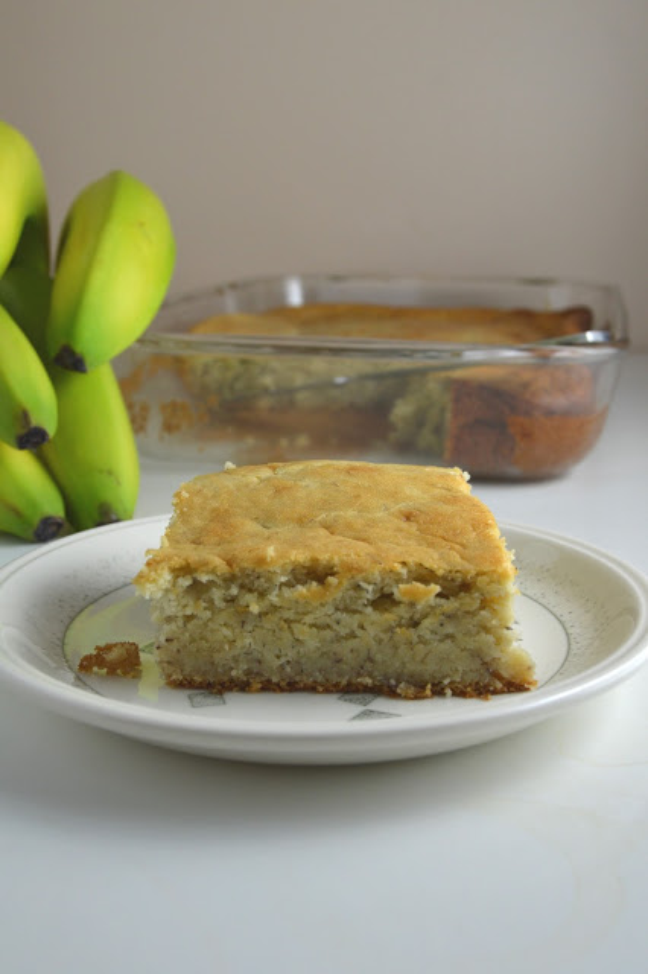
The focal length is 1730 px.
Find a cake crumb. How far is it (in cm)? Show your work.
Pixel: (113, 661)
Edge pixels: (79, 662), (140, 659)
Size in the image = √((140 - 79)² + (662 - 659)²) = 61 px
Actual size ≈ 1.6 cm
Distance = focal length · actual size / size in the image = 1730 · 1.6 / 61 = 45.4 cm
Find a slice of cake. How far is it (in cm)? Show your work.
Pixel: (333, 583)
Edge pixels: (142, 571), (510, 595)
Size in the image = √((510 - 142)² + (595 - 571)²) = 369 px
Actual size ≈ 9.5 cm
Distance = focal length · actual size / size in the image = 1730 · 9.5 / 369 = 44.5 cm
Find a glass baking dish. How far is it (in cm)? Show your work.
Pixel: (381, 375)
Edge pixels: (120, 379), (618, 370)
Size in the image = √((618 - 120)² + (379 - 370)²) = 498 px
Actual size ≈ 18.0 cm
Distance = focal length · actual size / size in the image = 1730 · 18.0 / 498 = 62.5 cm
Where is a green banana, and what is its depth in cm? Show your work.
Pixel: (108, 271)
Edge pixels: (79, 370), (134, 177)
Size in the image = √((134 - 79)² + (370 - 177)²) = 201 px
Actual size ≈ 6.5 cm
Distance = focal length · actual size / size in the image = 1730 · 6.5 / 201 = 55.9 cm
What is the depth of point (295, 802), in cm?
40.7
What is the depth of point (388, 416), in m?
0.622
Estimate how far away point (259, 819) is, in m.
0.403
